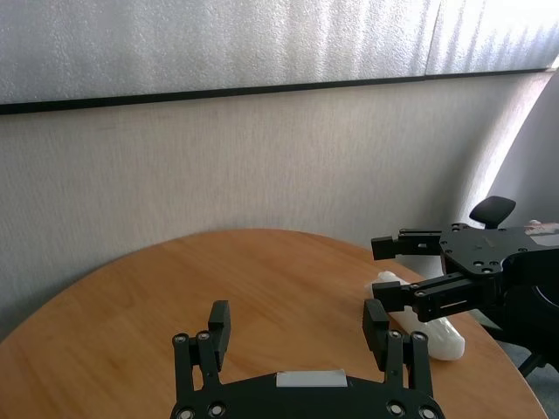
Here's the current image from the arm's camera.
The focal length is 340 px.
(1) depth from camera for the spot at x=529, y=391
Solution: From where the picture was taken, the spot at x=529, y=391 is about 36cm away.
(2) depth from camera for the sandbag at pixel x=441, y=337
Solution: From where the picture was taken, the sandbag at pixel x=441, y=337 is about 39cm away.
(3) depth from camera for the black office chair at pixel x=491, y=210
Solution: From where the picture was taken, the black office chair at pixel x=491, y=210 is about 108cm away.
(4) depth from camera for the spot at x=94, y=209
Solution: From where the picture was taken, the spot at x=94, y=209 is about 50cm away.
(5) depth from camera for the spot at x=241, y=280
Solution: From where the picture was taken, the spot at x=241, y=280 is about 51cm away.
(6) depth from camera for the spot at x=521, y=206
Solution: From where the picture was taken, the spot at x=521, y=206 is about 117cm away.
(7) Tell me: the spot at x=483, y=216 or the spot at x=448, y=45, which is nearer the camera?
Solution: When the spot at x=483, y=216 and the spot at x=448, y=45 are compared by distance to the camera, the closer is the spot at x=448, y=45.
(8) What's the 3D distance the sandbag at pixel x=441, y=337 to the black office chair at pixel x=491, y=210?
Solution: The sandbag at pixel x=441, y=337 and the black office chair at pixel x=491, y=210 are 86cm apart.
